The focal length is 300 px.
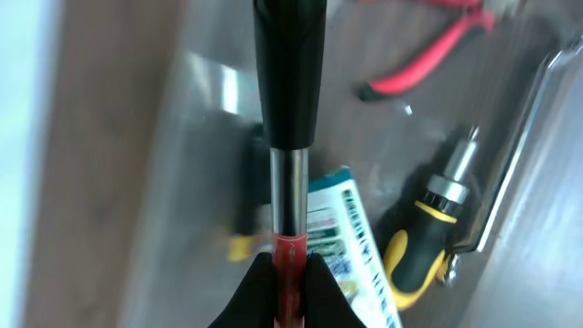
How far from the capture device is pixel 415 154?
0.188 meters

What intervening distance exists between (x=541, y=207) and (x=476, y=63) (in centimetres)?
9.1

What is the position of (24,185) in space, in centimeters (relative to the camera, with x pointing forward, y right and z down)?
(31.9, -28.9, 2.3)

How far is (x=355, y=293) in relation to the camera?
6.30 inches

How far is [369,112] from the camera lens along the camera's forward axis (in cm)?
19.6

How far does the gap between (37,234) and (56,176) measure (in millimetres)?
75

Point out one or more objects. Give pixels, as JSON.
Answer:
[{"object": "box", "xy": [339, 227]}]

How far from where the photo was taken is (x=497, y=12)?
168mm

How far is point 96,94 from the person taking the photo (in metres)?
0.281

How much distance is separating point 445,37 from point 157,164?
0.238 meters

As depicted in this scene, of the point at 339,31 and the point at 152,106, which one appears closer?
the point at 339,31

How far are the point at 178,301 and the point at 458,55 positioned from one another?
11.29 inches

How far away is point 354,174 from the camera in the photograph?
0.202 metres

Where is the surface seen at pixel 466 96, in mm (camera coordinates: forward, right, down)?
(176, 105, -41)

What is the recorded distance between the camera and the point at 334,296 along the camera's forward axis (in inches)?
2.58

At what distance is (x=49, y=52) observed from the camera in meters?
0.298

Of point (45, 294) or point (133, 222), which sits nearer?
point (133, 222)
